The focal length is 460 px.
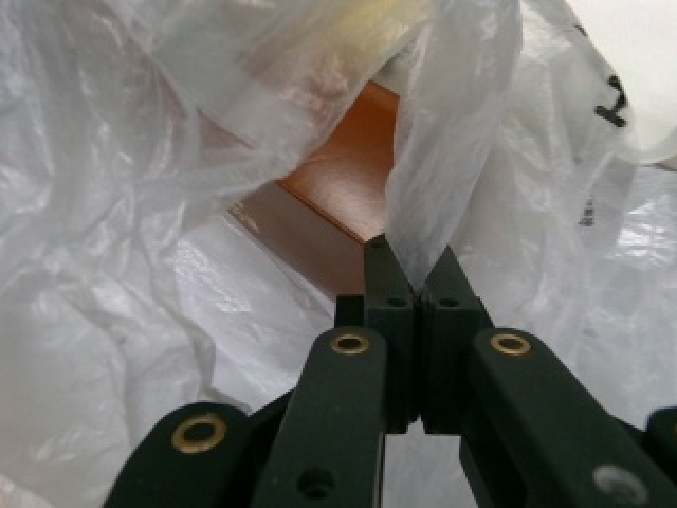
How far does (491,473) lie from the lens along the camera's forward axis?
6.8cm

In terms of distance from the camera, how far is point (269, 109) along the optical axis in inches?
6.10

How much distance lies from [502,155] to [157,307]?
0.122 metres

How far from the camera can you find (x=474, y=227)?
0.118 meters

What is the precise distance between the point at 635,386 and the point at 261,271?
128mm

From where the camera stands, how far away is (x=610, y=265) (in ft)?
0.522

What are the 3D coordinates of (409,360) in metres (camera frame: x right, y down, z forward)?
(0.012, 0.018, 0.078)

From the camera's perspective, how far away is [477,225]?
11.8 centimetres

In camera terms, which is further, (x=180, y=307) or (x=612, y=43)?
(x=612, y=43)

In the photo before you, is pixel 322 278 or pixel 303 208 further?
pixel 322 278

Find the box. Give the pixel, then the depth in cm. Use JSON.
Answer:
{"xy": [343, 176], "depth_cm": 13.1}

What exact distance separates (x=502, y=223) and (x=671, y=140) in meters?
0.081

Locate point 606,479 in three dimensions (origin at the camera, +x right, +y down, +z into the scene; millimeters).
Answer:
(28, 23, 46)

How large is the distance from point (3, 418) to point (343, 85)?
0.465 feet

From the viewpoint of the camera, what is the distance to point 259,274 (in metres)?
0.173

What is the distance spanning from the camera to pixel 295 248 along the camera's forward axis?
0.162 m

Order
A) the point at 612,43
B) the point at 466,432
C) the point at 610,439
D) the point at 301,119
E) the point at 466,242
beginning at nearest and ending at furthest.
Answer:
the point at 610,439 < the point at 466,432 < the point at 466,242 < the point at 301,119 < the point at 612,43

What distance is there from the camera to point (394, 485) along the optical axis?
112 millimetres

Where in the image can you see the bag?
[451, 149]
